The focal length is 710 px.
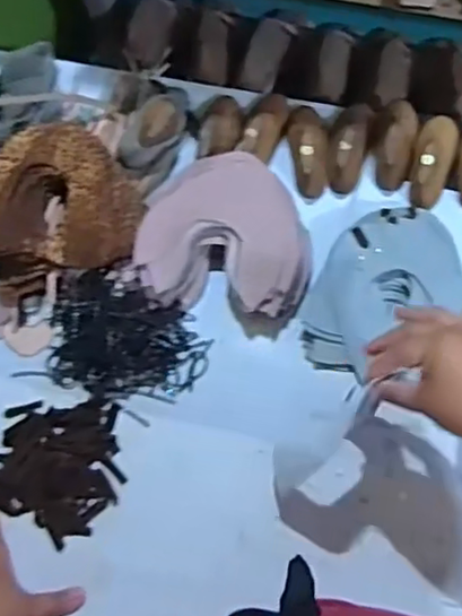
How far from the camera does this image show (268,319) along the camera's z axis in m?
0.81

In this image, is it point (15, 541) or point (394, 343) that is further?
point (15, 541)

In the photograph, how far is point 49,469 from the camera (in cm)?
74.1

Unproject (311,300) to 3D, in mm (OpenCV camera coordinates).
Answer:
(95, -9, 809)

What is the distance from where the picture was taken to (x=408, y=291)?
78.5 cm

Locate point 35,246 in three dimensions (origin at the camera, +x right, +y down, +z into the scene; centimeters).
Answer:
(-20.8, -6.7, 80.7)

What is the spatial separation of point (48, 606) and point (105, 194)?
1.396 feet

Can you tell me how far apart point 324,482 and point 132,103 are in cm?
57.0

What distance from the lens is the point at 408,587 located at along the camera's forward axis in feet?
2.19

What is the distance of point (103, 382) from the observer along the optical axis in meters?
0.80

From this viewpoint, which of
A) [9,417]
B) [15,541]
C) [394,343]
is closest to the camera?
[394,343]

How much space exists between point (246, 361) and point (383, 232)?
215mm

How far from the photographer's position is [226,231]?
81.0 centimetres

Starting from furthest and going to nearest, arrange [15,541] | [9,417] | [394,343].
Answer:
1. [9,417]
2. [15,541]
3. [394,343]

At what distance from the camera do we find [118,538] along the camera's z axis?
730mm

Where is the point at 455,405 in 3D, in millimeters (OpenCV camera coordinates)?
(170, 73, 516)

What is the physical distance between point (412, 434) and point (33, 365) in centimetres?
42.3

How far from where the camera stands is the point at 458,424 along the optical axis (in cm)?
51.7

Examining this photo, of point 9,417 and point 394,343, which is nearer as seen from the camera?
point 394,343

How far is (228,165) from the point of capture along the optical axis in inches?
33.18

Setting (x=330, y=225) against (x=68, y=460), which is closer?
(x=68, y=460)

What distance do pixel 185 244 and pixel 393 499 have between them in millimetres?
356

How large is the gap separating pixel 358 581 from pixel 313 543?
0.185 ft
